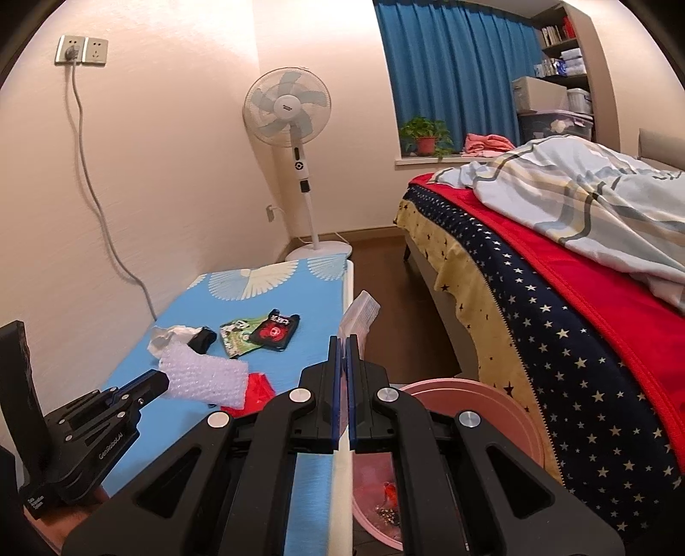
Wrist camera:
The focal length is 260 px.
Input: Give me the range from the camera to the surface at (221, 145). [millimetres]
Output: about 875 millimetres
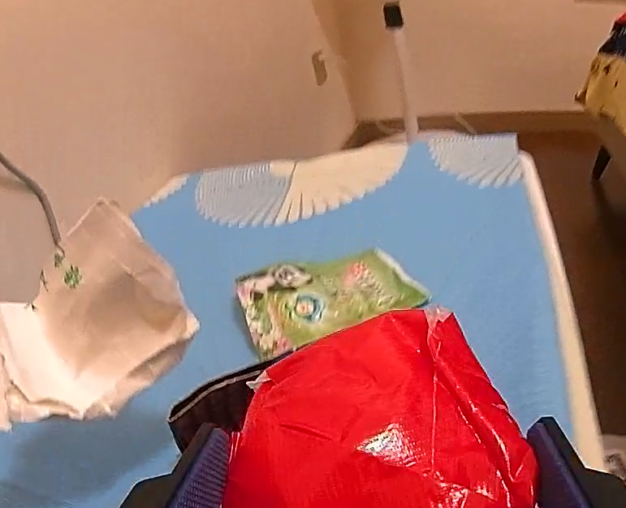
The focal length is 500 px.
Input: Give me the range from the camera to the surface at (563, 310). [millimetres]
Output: about 277 millimetres
